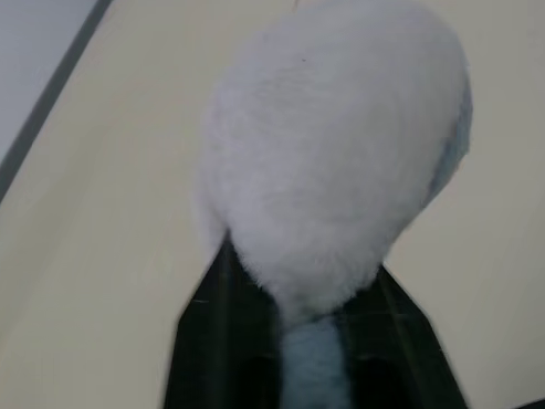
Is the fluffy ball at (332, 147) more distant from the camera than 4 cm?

Yes.

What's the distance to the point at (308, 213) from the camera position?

Measured from the camera, the point at (308, 213) is 6.2 cm away.

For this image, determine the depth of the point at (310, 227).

The range from the camera to the point at (310, 227) is 6.2 cm.

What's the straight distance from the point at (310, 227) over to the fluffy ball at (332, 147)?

The 3D distance between the point at (310, 227) and the fluffy ball at (332, 147) comes to 1.2 cm.

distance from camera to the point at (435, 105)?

The camera sees the point at (435, 105) at a depth of 6.8 cm.

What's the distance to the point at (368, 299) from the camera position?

In camera coordinates, the point at (368, 299) has a depth of 6.5 cm.

